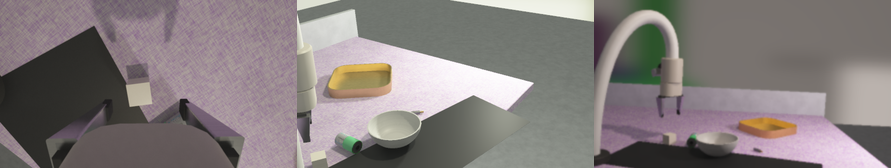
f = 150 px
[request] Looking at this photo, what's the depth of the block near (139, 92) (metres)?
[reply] 0.199 m
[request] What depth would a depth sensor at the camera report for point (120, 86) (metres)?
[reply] 0.229 m
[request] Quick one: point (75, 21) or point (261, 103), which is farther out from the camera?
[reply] point (261, 103)
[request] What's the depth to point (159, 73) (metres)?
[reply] 0.225 m
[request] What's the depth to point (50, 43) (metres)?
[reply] 0.210 m
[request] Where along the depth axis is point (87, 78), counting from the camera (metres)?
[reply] 0.224 m
